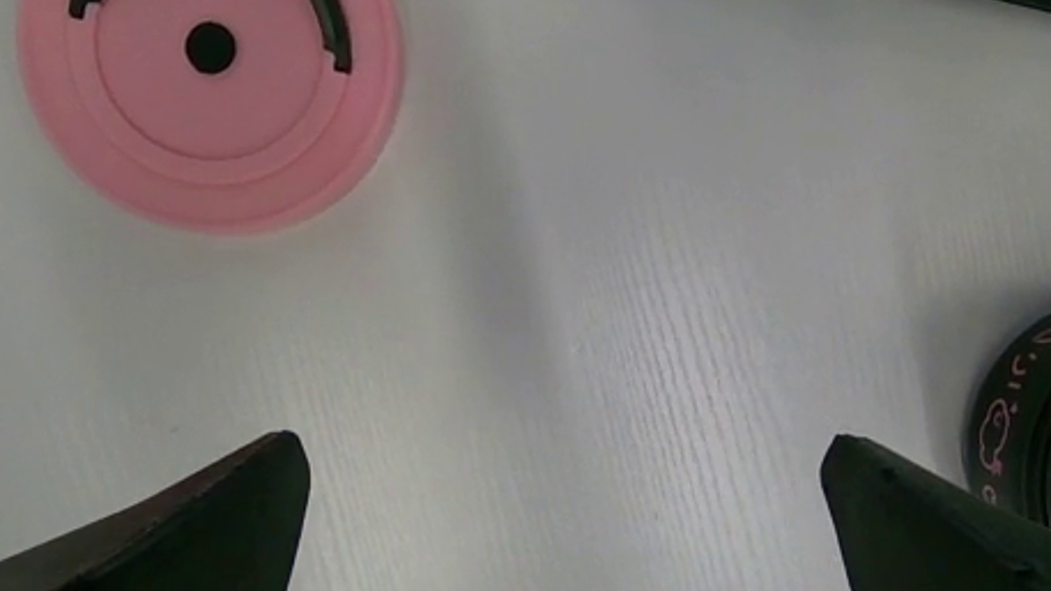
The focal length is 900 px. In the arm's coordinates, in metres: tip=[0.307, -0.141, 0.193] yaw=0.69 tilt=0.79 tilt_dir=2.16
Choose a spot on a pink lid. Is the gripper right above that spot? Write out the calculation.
Pink lid: pixel (208, 33)
Spot straight below the gripper: (525, 355)
Error right in the image ≈ -0.106 m
Error up in the image ≈ 0.108 m
Image right, in the arm's axes = (cos(yaw), sin(yaw)) = (cos(0.69), sin(0.69)) = (0.771, 0.637)
Image up, in the arm's axes = (-sin(yaw), cos(yaw)) = (-0.637, 0.771)
Move = error right × image right + error up × image up = -0.106 × (0.771, 0.637) + 0.108 × (-0.637, 0.771) = (-0.151, 0.016) m
Goal = tip + move = (0.307, -0.141) + (-0.151, 0.016) = (0.156, -0.125) m
Length of the move = √((-0.151)² + 0.016²) = 0.152 m
Lined up (within 0.02 m)? 0.152 ≥ 0.02, so no
